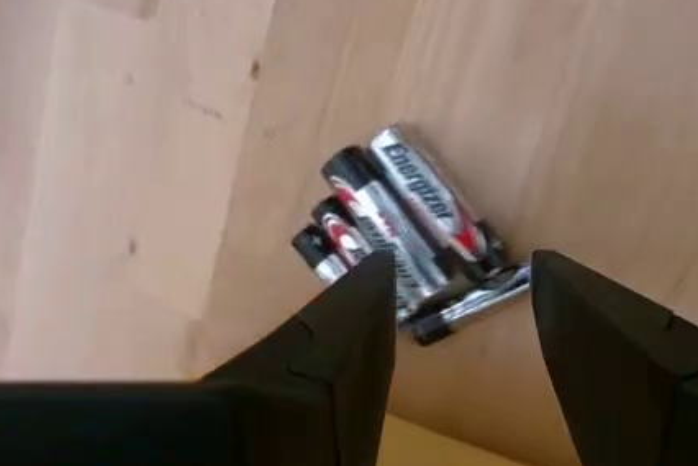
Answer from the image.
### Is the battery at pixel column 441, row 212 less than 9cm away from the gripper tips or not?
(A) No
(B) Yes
B

